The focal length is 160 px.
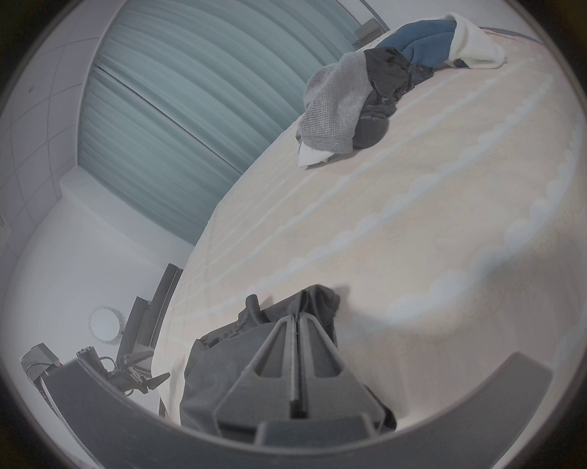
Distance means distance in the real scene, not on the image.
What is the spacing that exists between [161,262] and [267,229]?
2.594 metres

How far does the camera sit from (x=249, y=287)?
8.59 inches

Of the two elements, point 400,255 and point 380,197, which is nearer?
point 400,255

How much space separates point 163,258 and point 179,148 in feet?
5.193

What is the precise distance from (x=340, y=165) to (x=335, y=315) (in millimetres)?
196

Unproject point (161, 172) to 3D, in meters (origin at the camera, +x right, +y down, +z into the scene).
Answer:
(-1.512, -0.712, 1.418)

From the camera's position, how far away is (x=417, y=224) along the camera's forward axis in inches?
3.85

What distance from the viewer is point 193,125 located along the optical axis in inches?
44.33

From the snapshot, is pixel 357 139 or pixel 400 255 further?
pixel 357 139

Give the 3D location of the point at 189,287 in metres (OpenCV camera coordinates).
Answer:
(-0.408, 0.205, 0.538)

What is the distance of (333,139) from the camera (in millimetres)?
186

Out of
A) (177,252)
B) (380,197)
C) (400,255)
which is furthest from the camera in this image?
(177,252)

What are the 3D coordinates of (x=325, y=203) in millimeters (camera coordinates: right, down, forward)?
(40, -40, 193)

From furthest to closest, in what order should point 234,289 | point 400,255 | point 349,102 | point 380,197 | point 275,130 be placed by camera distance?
point 275,130 → point 234,289 → point 349,102 → point 380,197 → point 400,255

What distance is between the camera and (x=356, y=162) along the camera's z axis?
190mm

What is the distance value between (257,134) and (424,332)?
157.2 cm

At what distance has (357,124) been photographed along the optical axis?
6.81 inches

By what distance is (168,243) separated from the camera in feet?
6.741

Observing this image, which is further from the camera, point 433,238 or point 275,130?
point 275,130

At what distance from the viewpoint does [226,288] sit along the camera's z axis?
0.903 feet

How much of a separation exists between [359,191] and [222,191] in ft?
5.874

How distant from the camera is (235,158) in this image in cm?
140.5

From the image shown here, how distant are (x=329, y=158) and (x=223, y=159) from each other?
4.948 ft
